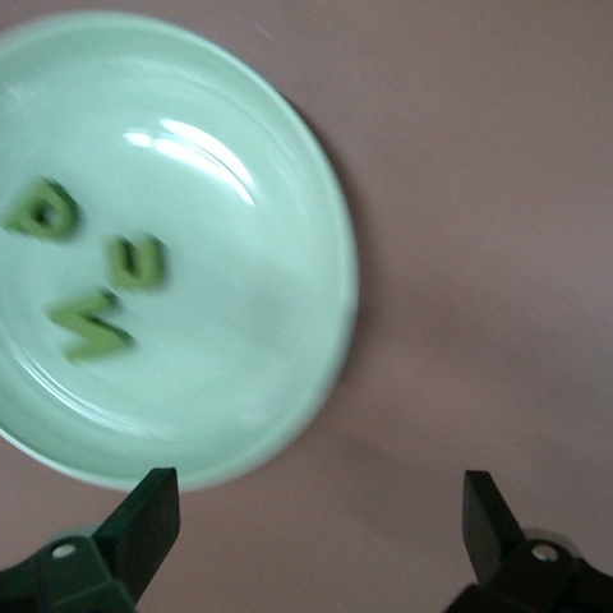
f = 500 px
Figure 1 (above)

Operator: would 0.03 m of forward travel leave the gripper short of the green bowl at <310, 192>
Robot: yes
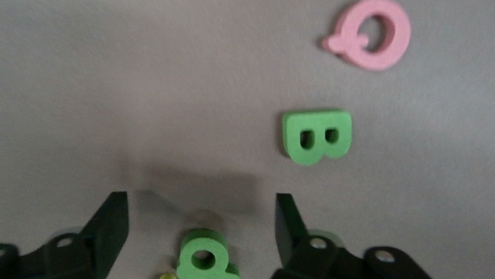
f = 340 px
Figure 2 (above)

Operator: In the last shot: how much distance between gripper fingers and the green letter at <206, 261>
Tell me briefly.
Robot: 0.024 m.
